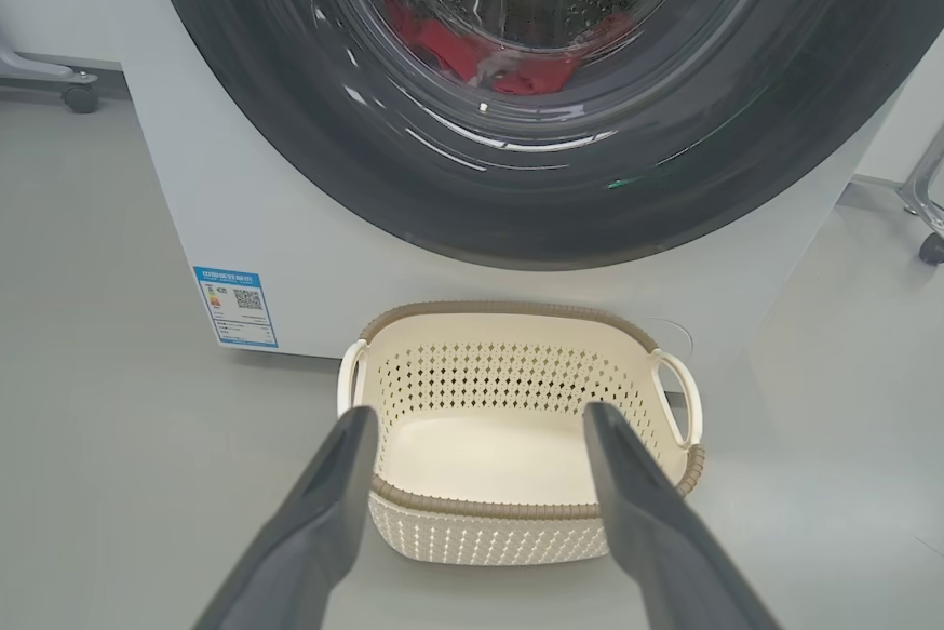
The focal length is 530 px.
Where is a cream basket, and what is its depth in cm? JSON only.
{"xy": [479, 373], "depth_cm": 47.6}
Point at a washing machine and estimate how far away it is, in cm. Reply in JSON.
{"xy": [527, 124], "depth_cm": 34.4}
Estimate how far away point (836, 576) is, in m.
0.463
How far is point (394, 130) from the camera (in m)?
0.320
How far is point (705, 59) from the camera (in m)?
0.323
